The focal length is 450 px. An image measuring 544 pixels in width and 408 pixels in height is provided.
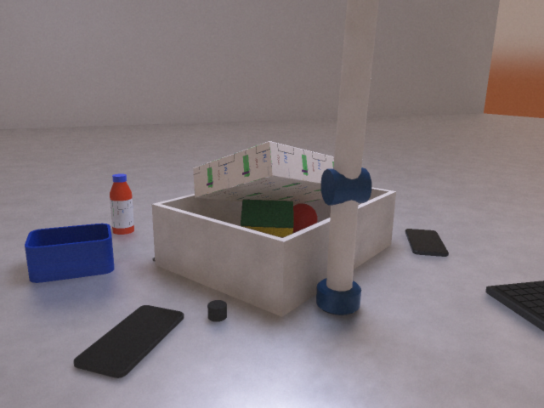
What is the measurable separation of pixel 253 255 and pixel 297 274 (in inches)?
2.93

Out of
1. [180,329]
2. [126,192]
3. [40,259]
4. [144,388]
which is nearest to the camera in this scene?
[144,388]

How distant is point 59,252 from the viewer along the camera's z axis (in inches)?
30.07

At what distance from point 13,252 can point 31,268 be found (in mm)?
173

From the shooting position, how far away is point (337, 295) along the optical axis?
66.9 centimetres

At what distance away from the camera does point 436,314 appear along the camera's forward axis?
687 mm

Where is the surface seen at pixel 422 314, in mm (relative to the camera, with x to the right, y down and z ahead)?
(231, 170, 684)

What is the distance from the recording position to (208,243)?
29.10 inches

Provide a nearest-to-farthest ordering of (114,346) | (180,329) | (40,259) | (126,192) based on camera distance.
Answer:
(114,346)
(180,329)
(40,259)
(126,192)

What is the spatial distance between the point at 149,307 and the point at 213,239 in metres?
0.145

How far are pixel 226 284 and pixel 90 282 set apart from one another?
241mm

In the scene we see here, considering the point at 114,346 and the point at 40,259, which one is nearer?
the point at 114,346

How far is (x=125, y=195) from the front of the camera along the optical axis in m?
0.986

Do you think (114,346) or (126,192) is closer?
(114,346)

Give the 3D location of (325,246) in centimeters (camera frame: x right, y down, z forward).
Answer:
(8.8, 7.1, 73.8)

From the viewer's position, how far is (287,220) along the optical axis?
87.7cm

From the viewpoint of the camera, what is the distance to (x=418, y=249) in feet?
3.045

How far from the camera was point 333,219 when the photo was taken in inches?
25.88

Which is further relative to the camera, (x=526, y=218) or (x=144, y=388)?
(x=526, y=218)

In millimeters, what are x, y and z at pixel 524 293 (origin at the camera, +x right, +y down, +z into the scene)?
(410, 145, 722)

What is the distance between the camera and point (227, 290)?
2.408ft

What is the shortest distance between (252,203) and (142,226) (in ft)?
1.036

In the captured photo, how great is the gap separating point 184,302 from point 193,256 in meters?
0.090
